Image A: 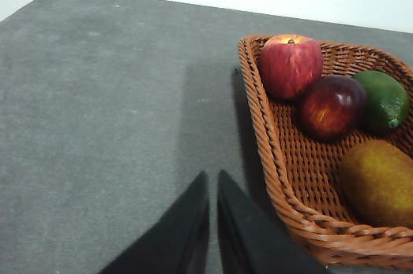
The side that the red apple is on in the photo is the right.
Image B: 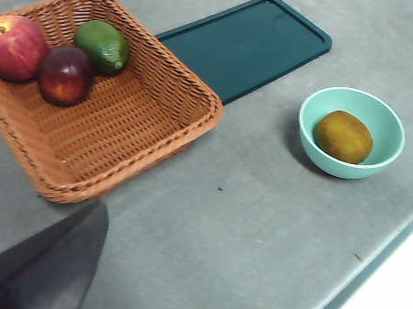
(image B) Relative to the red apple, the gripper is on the right.
